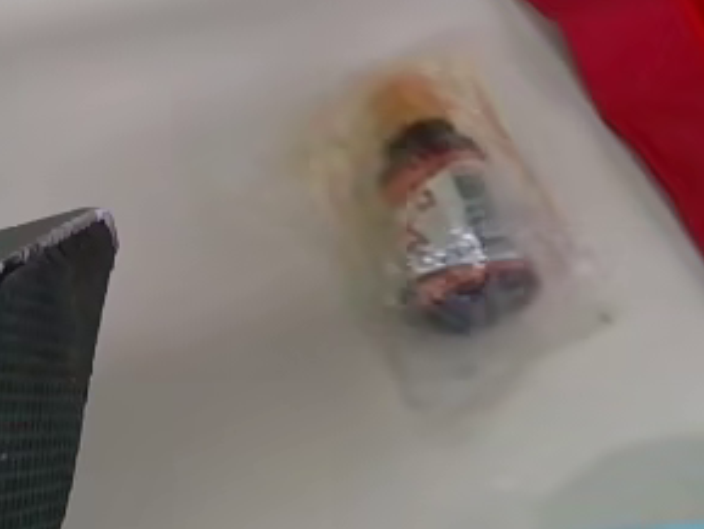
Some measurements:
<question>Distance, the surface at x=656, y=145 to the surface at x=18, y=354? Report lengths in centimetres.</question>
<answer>20.6</answer>
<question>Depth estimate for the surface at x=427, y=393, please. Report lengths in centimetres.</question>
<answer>21.4</answer>
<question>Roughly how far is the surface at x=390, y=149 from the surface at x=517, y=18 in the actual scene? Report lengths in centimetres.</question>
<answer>6.9</answer>
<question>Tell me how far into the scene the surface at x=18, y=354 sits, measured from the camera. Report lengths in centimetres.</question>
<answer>7.5</answer>
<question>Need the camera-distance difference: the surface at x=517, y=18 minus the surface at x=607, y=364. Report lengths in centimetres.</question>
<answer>3.8</answer>
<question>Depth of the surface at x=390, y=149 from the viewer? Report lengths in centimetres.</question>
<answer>22.1</answer>
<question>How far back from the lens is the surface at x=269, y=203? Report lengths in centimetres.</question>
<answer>22.5</answer>
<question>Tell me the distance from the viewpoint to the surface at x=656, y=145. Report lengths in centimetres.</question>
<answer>24.8</answer>
